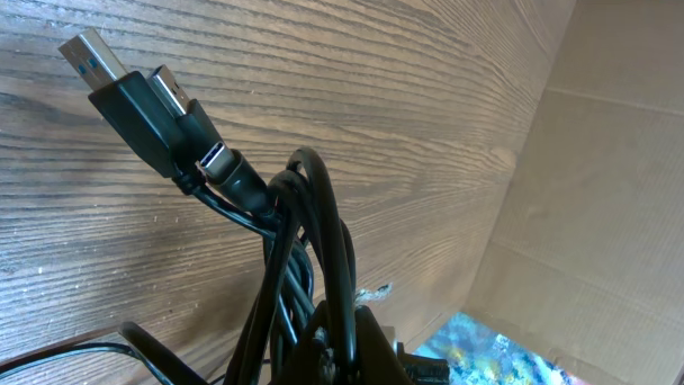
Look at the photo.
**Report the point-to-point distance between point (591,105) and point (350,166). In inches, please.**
28.0 in

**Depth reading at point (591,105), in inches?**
30.4 in

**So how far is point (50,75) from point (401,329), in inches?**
23.3 in

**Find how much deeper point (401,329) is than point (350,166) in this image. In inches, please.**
11.4 in

